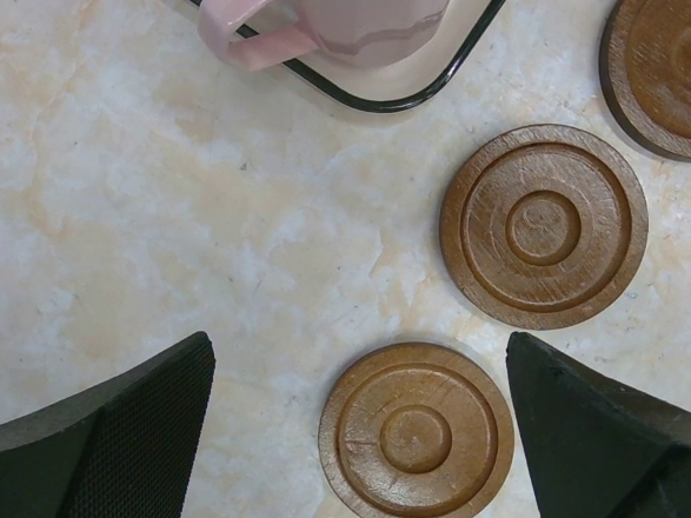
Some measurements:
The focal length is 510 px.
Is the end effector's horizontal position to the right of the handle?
Yep

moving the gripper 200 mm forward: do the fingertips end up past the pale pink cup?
Yep

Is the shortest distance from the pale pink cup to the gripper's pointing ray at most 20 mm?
Nope

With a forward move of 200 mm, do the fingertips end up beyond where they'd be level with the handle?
Yep

